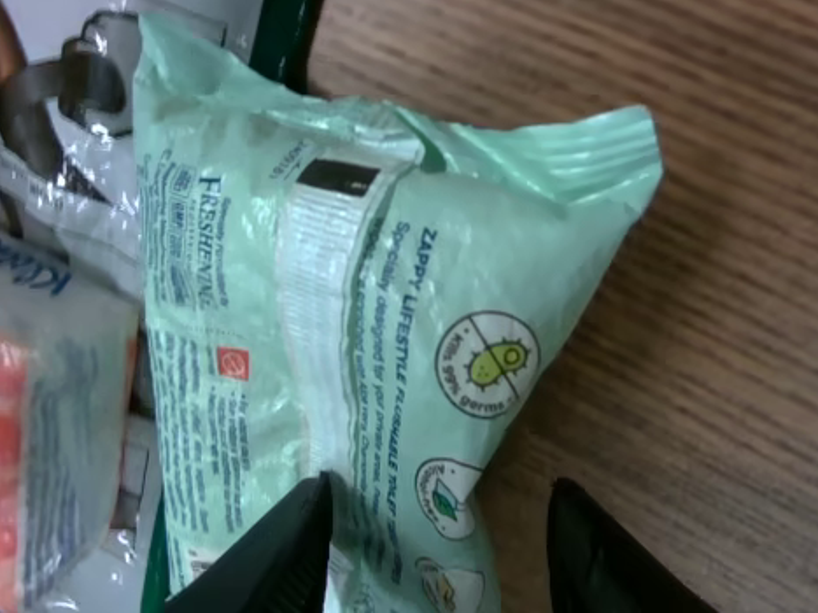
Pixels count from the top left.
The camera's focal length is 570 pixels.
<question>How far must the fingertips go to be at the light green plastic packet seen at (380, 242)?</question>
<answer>Roughly 0.046 meters.</answer>
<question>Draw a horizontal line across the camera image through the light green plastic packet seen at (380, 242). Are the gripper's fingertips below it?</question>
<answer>Yes.</answer>
